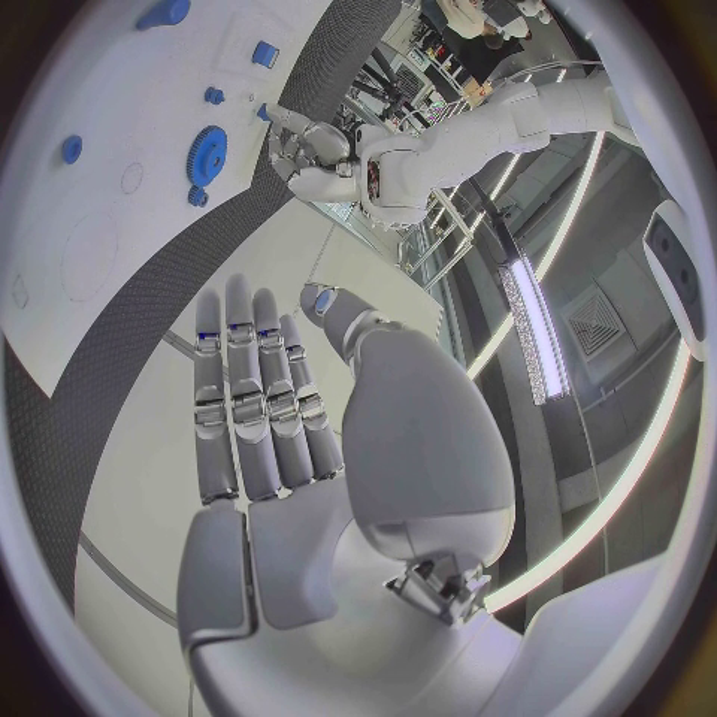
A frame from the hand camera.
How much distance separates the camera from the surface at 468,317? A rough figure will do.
About 2310mm.
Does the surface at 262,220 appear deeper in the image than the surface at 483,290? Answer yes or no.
No.
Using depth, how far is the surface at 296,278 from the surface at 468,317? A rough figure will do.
The distance is about 2183mm.
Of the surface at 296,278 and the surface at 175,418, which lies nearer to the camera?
The surface at 175,418 is nearer the lens.
